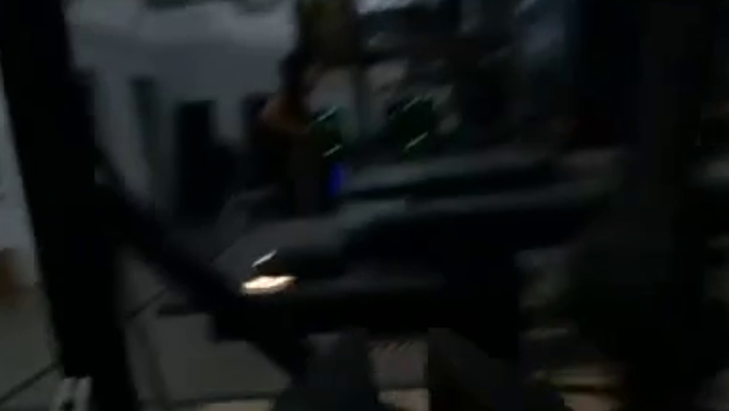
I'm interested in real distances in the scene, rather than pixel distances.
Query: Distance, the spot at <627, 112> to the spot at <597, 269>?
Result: 0.3 feet
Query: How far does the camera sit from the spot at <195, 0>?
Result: 14.9 feet
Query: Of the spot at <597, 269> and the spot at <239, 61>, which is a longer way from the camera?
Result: the spot at <239, 61>
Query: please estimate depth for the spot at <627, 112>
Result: 1.3 feet
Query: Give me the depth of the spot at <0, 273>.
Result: 12.6 feet
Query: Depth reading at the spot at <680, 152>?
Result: 1.2 feet
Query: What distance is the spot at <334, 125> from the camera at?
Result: 13.6 feet
